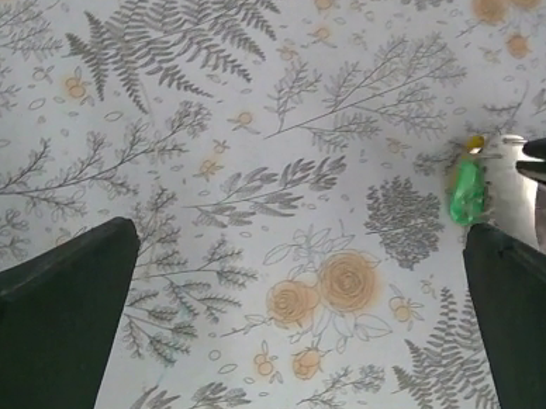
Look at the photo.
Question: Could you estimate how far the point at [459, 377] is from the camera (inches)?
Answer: About 14.4 inches

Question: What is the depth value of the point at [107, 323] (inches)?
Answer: About 5.4 inches

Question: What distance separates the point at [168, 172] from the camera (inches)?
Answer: About 13.6 inches

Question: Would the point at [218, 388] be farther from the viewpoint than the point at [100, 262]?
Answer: Yes

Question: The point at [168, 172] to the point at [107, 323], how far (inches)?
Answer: About 8.5 inches

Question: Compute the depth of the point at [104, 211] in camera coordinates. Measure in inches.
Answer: About 13.2 inches

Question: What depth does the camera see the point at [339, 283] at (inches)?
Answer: About 14.1 inches

